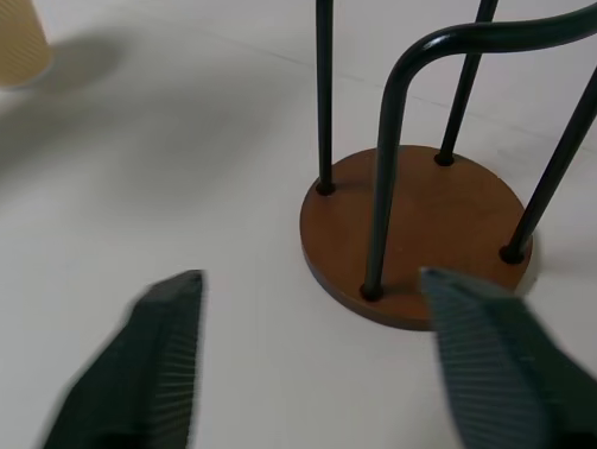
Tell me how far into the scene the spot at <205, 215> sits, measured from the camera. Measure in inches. 10.0 in
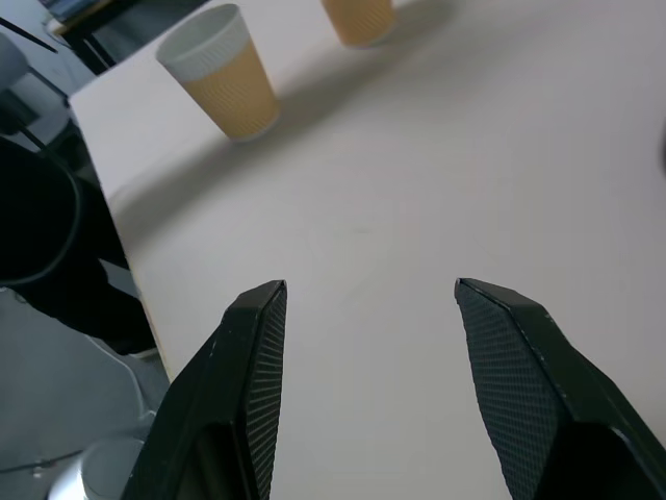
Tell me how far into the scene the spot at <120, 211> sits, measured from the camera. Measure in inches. 14.8 in
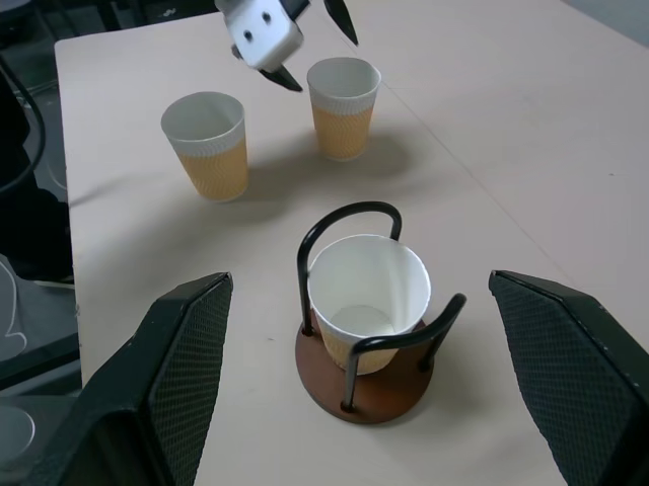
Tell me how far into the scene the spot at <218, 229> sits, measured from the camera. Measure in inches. 15.0 in
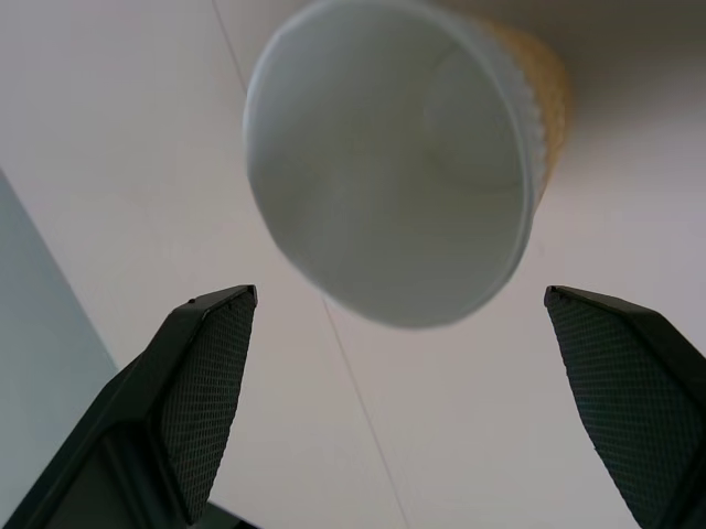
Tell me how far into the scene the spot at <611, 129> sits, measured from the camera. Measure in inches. 6.0 in
